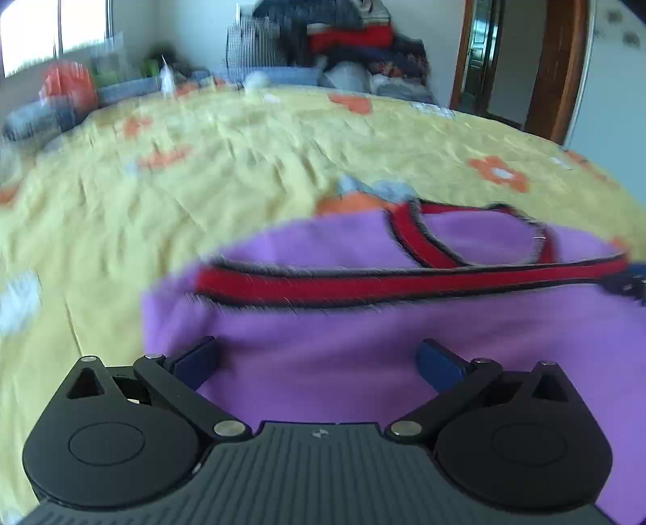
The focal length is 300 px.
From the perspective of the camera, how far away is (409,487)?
4.2 cm

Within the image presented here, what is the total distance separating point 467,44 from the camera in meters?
1.606

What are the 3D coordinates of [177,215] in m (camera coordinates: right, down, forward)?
(-0.121, -0.047, 0.234)

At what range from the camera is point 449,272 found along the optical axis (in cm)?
18.3

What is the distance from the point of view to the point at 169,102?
521 millimetres

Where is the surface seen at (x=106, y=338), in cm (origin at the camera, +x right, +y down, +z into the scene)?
(-13.0, 4.2, 14.7)

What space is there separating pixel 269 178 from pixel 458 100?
7.922 ft

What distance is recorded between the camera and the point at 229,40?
1395 millimetres

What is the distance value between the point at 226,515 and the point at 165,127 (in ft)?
1.665

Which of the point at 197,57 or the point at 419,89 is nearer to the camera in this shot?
the point at 419,89

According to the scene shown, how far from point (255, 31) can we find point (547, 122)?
2.065m

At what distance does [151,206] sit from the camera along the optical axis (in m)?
0.242

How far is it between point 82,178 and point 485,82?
14.021ft

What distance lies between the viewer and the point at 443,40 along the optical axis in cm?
161.6

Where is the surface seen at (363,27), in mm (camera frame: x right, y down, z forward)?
(259, -1435, 1340)

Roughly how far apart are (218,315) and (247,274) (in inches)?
1.18

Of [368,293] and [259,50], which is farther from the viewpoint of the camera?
[259,50]

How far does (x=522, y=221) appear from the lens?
233 mm

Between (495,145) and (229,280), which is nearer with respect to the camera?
(229,280)

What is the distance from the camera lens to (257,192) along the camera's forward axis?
25.9 cm

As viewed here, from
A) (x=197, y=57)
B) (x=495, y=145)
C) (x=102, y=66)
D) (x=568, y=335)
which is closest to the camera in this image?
(x=568, y=335)

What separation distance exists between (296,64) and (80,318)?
1.935 m

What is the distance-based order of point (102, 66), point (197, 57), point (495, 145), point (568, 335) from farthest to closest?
point (197, 57) → point (102, 66) → point (495, 145) → point (568, 335)
